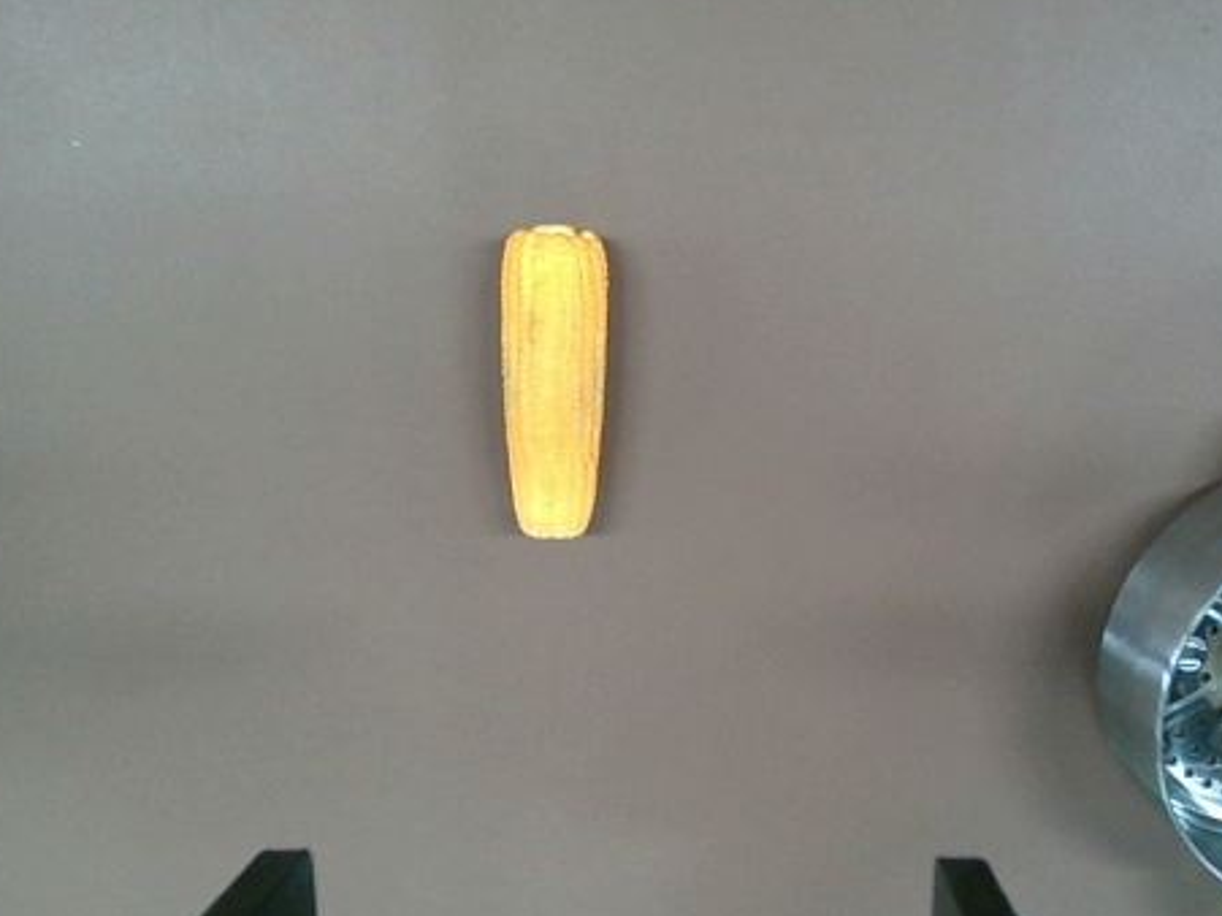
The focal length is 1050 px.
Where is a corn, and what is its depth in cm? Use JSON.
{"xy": [554, 266], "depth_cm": 49.2}
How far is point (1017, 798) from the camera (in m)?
0.620
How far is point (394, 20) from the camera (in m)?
0.500
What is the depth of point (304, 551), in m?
0.565
